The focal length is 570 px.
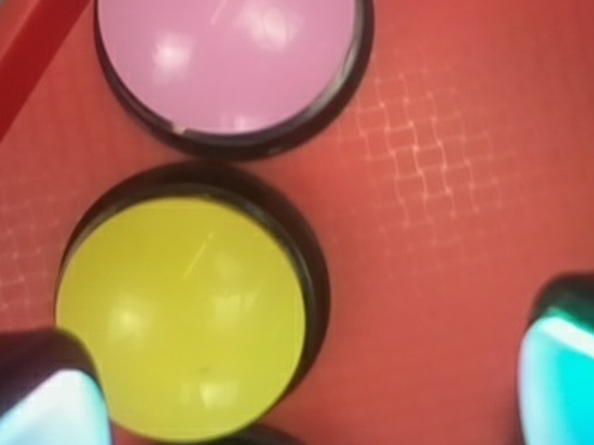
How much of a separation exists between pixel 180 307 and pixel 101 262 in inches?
0.98

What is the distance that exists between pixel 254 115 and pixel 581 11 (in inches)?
4.77

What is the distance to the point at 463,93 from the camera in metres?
0.19

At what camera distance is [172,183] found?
16.5 cm

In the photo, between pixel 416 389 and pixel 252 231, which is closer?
pixel 252 231

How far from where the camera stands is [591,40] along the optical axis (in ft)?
0.60

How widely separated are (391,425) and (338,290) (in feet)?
0.17

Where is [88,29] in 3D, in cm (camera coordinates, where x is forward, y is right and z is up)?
(18.1, -6.9, 6.3)

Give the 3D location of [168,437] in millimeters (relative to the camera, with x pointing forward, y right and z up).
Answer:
(166, -36, -61)

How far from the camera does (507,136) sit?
0.19 metres

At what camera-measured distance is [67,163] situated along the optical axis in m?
0.19

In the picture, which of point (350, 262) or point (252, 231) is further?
point (350, 262)

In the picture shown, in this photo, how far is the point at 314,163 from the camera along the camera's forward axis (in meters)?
0.19

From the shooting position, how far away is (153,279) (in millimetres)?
159

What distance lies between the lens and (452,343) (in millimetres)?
198

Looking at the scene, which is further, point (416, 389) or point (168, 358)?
point (416, 389)

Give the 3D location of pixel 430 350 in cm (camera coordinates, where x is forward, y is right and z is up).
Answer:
(19.8, 4.6, -4.4)

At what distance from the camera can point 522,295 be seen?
0.645ft

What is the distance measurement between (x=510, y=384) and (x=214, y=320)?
111 mm

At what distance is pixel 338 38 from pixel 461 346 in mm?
114

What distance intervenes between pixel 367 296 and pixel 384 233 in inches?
0.88
